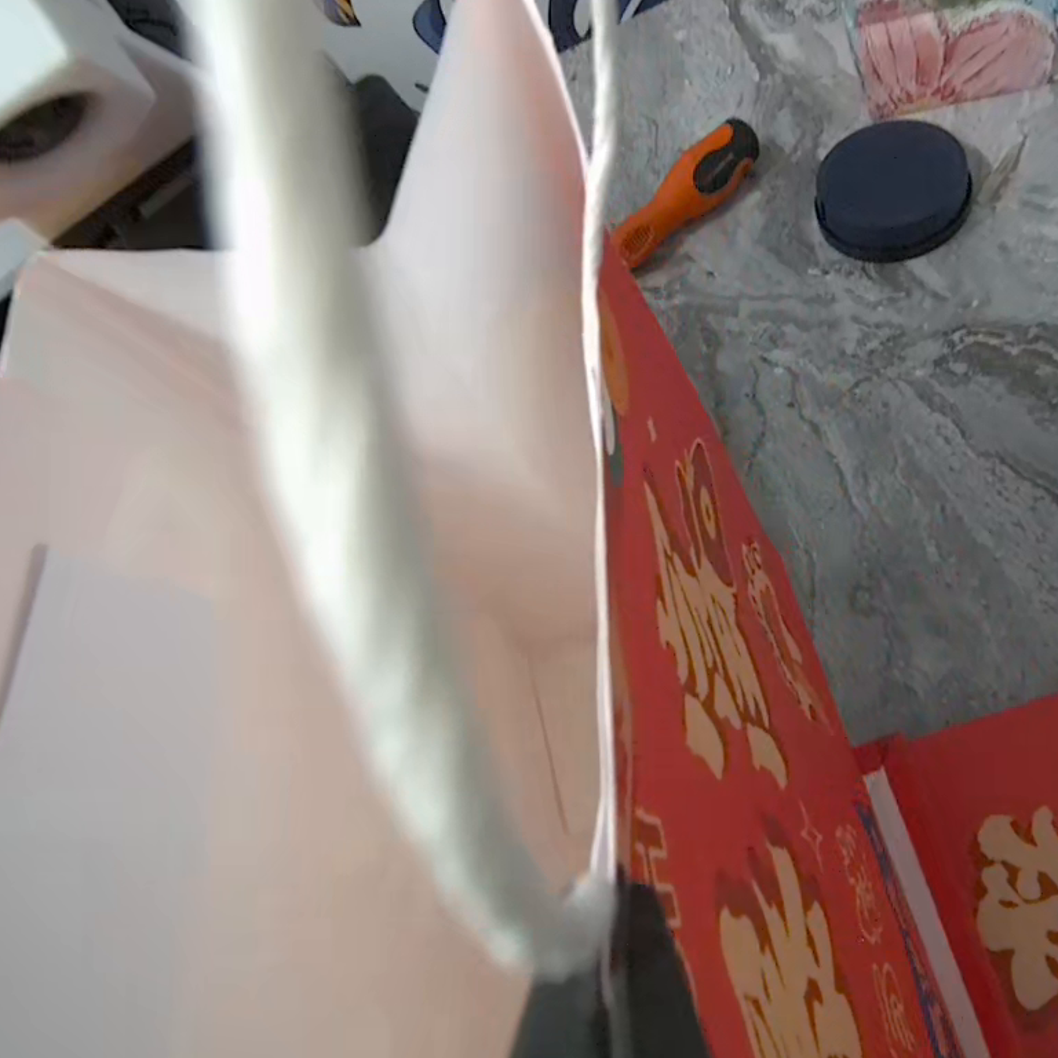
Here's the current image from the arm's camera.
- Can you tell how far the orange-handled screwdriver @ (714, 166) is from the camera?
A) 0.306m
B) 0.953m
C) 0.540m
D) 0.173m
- C
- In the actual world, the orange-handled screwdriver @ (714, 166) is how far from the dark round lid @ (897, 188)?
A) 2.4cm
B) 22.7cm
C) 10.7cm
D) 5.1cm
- C
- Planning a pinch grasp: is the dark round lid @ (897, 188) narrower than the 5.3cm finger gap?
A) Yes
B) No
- B
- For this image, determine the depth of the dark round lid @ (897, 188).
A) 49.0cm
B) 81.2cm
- A
